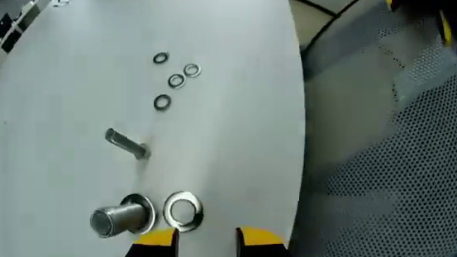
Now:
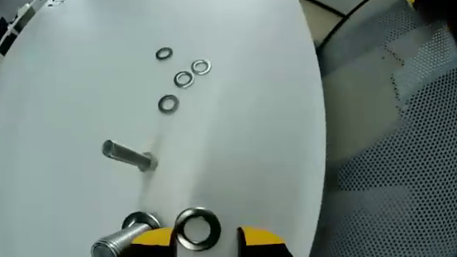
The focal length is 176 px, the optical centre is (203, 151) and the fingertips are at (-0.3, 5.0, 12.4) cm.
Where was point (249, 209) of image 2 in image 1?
[242, 206]
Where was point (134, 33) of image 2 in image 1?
[134, 37]
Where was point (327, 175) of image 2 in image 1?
[311, 177]
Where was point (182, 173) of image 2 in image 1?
[175, 164]
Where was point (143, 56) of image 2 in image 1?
[141, 59]
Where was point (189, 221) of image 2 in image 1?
[177, 203]
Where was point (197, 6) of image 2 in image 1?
[194, 12]
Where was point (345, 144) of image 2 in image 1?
[332, 147]
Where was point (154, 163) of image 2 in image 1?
[147, 153]
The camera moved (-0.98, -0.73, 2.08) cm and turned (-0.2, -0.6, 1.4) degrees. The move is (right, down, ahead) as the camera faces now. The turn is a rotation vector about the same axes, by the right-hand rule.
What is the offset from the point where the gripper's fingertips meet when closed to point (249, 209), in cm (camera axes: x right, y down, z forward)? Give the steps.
In image 1: (242, 206)
Lens distortion: too large to triangulate
Depth ~ 13.3 cm
Right of the camera ~ 3.7 cm
Down from the camera ~ 4.7 cm
From the fingertips = (right, down, depth) - fingertips = (3.7, 4.7, 13.3) - (-0.3, 5.0, 12.4) = (4.0, -0.3, 0.9) cm
Between the fingers? maybe
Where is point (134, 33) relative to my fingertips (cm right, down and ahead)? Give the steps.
In image 1: (134, 37)
Lens distortion: too large to triangulate
Depth ~ 18.3 cm
Right of the camera ~ -9.3 cm
Down from the camera ~ -15.8 cm
From the fingertips = (right, down, depth) - fingertips = (-9.3, -15.8, 18.3) - (-0.3, 5.0, 12.4) = (-9.0, -20.8, 5.9) cm
Between the fingers? no
